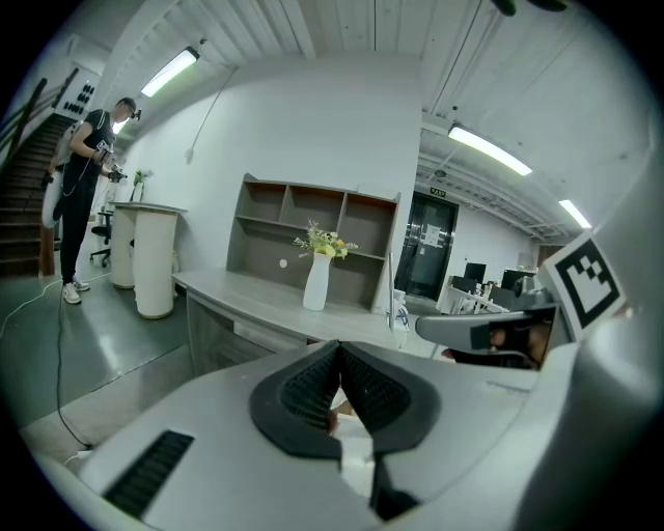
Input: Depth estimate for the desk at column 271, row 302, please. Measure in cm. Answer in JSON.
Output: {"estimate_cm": 61.2}
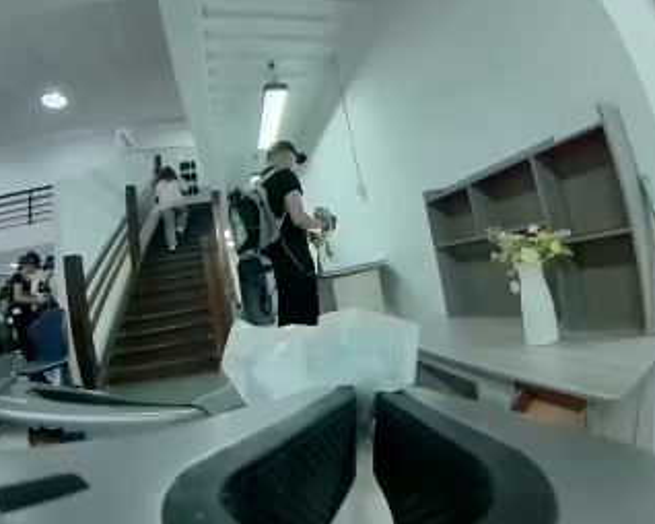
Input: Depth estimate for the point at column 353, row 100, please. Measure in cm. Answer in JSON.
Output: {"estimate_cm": 221.7}
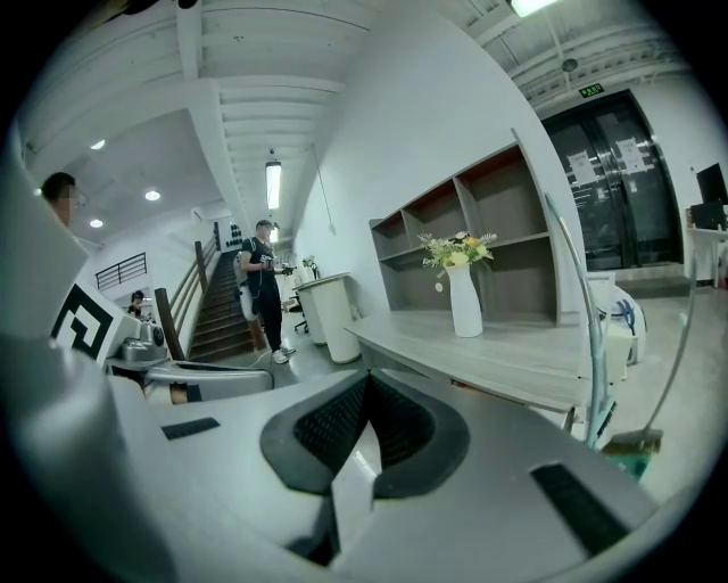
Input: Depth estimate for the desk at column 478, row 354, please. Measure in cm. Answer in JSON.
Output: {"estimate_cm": 39.4}
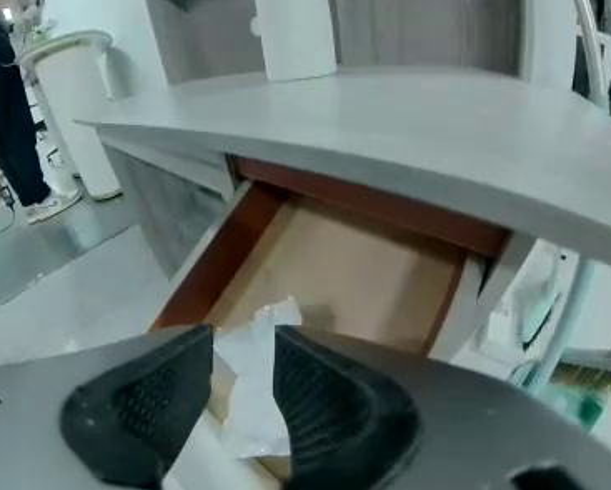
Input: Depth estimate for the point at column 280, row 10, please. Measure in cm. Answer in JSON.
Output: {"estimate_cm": 21.8}
